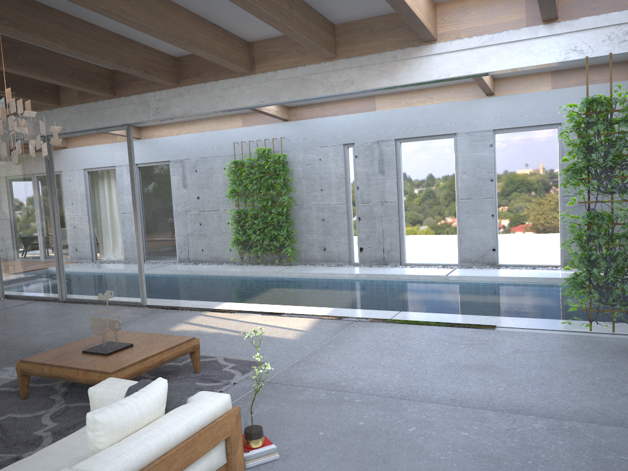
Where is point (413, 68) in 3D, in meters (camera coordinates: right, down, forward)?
(1.09, -1.83, 5.97)

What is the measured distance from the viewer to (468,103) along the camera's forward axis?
985 centimetres

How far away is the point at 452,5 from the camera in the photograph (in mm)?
5694

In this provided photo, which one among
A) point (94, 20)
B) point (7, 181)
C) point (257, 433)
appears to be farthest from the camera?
point (7, 181)

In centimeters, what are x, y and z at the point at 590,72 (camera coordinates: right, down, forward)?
(459, -271, 902)

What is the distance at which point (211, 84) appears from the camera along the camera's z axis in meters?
7.15

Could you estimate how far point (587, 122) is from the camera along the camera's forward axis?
525 centimetres

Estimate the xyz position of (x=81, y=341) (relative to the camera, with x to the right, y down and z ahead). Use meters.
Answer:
(-2.16, 0.99, 5.07)

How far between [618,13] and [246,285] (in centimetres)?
704

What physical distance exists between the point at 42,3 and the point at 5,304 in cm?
557

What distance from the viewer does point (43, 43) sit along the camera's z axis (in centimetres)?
561

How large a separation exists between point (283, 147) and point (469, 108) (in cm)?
393

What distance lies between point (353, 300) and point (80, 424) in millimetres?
4732

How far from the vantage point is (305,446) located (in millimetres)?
3486

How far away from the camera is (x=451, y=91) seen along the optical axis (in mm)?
10058

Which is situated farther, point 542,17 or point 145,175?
point 145,175

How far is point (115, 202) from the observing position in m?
8.35

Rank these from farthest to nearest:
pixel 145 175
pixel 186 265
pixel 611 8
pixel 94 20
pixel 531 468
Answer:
pixel 145 175 → pixel 186 265 → pixel 94 20 → pixel 611 8 → pixel 531 468

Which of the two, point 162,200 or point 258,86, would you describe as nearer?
point 258,86

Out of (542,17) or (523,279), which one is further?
(523,279)

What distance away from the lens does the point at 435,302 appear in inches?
303

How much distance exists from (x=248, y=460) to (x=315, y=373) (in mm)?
1635

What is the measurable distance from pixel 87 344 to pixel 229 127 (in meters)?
8.16
